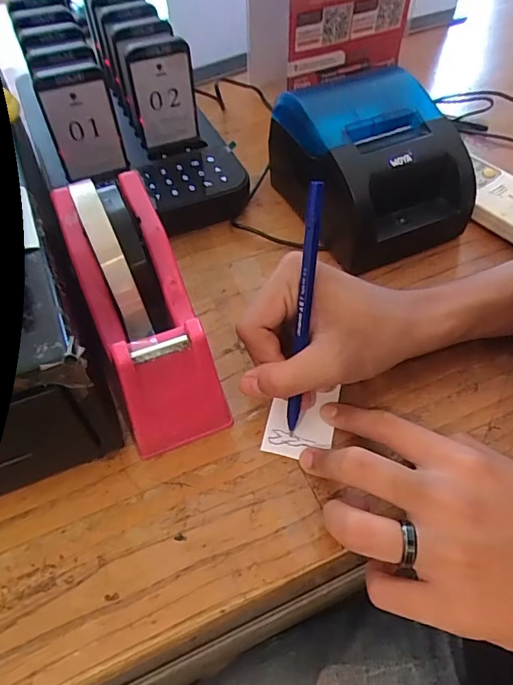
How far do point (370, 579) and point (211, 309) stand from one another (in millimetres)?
201

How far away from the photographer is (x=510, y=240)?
37.3 cm

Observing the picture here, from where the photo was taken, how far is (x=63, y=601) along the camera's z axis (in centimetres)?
22.8

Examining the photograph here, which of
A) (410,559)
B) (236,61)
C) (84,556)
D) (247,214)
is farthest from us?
(236,61)

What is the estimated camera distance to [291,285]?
255 millimetres

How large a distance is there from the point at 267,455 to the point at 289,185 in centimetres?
24.1

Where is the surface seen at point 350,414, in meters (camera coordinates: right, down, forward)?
(0.054, 0.042, 0.272)

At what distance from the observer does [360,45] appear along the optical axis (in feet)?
1.72

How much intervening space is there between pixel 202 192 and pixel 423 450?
255 mm

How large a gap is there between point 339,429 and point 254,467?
55 mm

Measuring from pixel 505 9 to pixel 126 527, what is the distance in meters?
0.83

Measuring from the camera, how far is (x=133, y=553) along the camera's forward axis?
241 millimetres

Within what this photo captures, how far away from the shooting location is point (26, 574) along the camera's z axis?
0.773 ft

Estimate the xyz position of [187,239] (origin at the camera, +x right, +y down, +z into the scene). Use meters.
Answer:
(-0.057, -0.085, 0.390)

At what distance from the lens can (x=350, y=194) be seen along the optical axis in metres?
0.33

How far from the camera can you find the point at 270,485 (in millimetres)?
263

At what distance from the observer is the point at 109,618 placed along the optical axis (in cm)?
22.3

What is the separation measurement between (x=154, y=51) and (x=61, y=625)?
1.241ft

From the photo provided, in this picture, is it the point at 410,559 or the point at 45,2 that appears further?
the point at 45,2

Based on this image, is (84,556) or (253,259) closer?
(84,556)

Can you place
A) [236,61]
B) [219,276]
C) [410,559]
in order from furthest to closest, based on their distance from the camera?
1. [236,61]
2. [219,276]
3. [410,559]

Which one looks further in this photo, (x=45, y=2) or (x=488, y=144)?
(x=488, y=144)

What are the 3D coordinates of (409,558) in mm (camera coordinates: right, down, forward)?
(67, 95, 207)
